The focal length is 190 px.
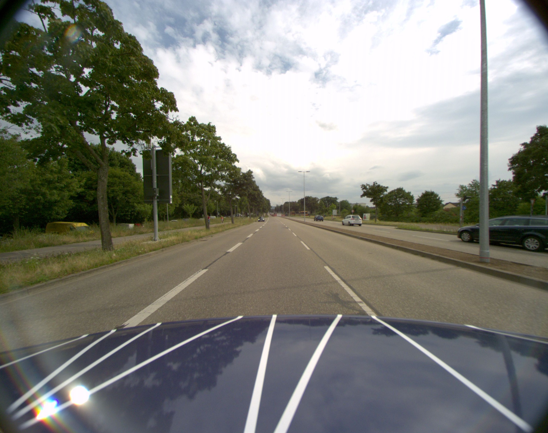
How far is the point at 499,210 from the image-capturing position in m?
44.8

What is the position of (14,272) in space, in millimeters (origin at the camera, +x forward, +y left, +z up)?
(5207, 7064, -1447)

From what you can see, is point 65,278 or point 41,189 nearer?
point 65,278

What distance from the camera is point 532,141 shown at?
19327mm

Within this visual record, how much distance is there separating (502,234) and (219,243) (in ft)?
47.3

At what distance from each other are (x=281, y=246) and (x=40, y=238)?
14.4 metres

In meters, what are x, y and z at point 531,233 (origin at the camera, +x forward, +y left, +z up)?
(7.85, -10.47, -0.61)

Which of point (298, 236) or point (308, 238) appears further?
point (298, 236)

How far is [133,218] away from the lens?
142ft

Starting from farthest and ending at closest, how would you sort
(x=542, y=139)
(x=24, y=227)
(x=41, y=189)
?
(x=24, y=227)
(x=41, y=189)
(x=542, y=139)

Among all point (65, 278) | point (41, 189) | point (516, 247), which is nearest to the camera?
point (65, 278)

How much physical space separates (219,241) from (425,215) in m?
62.9

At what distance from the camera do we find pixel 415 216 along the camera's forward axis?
5941 centimetres

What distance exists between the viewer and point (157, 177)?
11.2 metres

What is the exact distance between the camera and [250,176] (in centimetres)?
3036

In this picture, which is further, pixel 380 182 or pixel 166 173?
pixel 380 182

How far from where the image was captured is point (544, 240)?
24.3 ft

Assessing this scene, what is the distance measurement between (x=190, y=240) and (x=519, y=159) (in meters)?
32.0

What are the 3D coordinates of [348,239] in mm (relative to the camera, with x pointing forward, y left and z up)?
(11194, -4271, -1233)

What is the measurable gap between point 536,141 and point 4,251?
40623 mm

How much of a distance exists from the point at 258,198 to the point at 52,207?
41036 mm

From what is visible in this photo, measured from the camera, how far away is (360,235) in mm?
11788

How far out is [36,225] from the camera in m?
23.8
